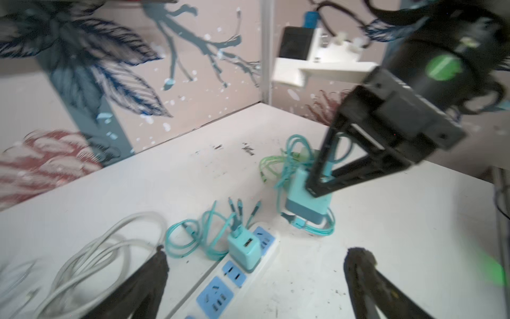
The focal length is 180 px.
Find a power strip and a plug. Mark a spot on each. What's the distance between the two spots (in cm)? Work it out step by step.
Power strip: at (215, 301), depth ≈ 21.4 cm
Plug: at (245, 247), depth ≈ 21.8 cm
Offset in the image plane ≈ 6.9 cm
Depth offset = 21.8 - 21.4 = 0.4 cm
Total distance = √(offset in the image plane² + depth offset²) = √(6.9² + 0.4²) = 6.9 cm
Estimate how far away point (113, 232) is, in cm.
31.9
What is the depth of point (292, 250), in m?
0.288
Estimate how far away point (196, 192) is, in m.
0.390
